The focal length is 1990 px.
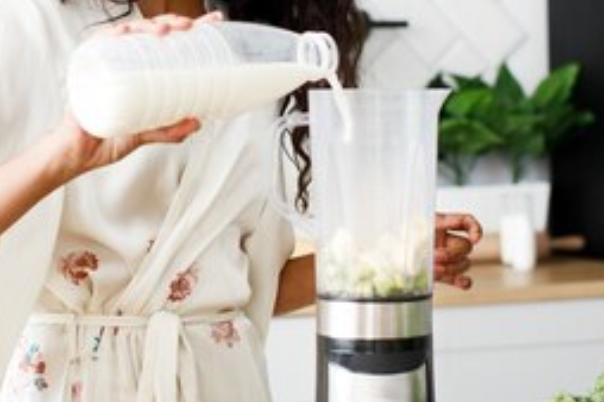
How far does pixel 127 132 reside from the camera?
1.69 metres

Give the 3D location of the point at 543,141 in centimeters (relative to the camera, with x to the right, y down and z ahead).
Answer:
(49, -12, 403)

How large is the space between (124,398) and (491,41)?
2179mm

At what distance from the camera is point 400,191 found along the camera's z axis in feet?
5.86

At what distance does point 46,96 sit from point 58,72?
3 centimetres

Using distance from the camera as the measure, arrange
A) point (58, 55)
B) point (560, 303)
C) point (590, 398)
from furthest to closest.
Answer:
point (560, 303), point (58, 55), point (590, 398)

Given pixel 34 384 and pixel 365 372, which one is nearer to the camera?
pixel 365 372

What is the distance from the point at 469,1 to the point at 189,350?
6.98ft

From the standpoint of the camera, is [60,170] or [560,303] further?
[560,303]

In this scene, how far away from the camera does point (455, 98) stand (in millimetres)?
4052

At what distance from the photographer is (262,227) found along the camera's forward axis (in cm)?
235

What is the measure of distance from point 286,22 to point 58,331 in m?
0.54

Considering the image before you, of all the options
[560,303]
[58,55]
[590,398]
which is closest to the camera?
[590,398]

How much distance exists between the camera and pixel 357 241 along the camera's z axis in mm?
1783

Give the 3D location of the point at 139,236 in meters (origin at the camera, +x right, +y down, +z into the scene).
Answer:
(-0.18, 0.04, 2.22)

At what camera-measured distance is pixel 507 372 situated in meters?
3.64

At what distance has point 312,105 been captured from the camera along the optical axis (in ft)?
5.93

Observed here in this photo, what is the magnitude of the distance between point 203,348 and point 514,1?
2167 millimetres

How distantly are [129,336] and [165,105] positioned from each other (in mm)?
604

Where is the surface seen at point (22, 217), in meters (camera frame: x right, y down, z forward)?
(-0.29, 0.02, 2.04)

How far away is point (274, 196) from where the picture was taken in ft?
6.40

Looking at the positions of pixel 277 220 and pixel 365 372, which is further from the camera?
pixel 277 220

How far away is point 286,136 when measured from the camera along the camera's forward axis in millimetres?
2603
